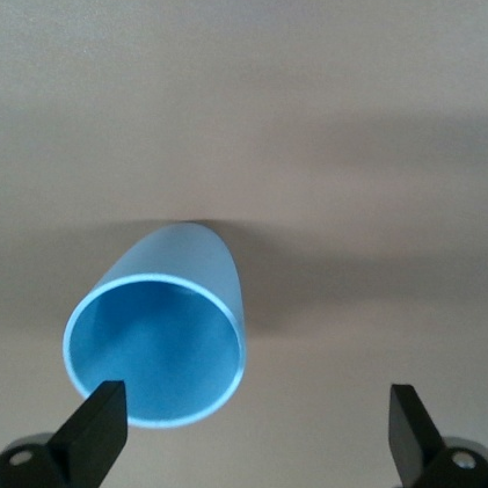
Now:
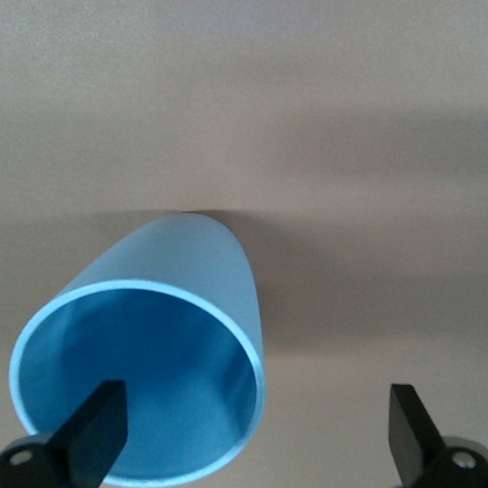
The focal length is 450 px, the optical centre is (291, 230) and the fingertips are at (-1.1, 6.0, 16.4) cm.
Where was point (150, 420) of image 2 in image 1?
[160, 383]
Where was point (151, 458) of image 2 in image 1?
[159, 406]
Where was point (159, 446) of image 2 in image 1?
[165, 398]
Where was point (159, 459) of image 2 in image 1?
[166, 407]
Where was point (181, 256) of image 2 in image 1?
[182, 256]
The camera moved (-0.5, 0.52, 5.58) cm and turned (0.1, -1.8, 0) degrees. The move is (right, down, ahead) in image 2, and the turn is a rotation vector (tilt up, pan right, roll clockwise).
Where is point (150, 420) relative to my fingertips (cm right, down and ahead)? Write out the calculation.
In image 1: (160, 383)
Lens distortion: small
Without the rotation = (160, 383) rotated by (-0.1, 1.8, 0) degrees = (175, 383)
Disparity in y = 383 - 420 = -37 px
Pixels from centre = 383 - 230 = 153 px
Depth = (focal length * move down - pixels from centre * move ahead) / disparity = (450 * 0.52 - 153 * 5.58) / (-37) = (234 - 853.74) / (-37) = -619.74 / (-37) = 16.7 cm
Right of the camera = (x - centre x) * depth / focal length = (150 - 291) * 16.7 / 450 = -5.2 cm
Down from the camera = (y - centre y) * depth / focal length = (420 - 230) * 16.7 / 450 = 7.1 cm
Offset = (right, down, depth) - fingertips = (-5.2, 7.1, 16.7) - (-1.1, 6.0, 16.4) = (-4.1, 1.1, 0.3) cm
Is that point where the fingertips would close? maybe
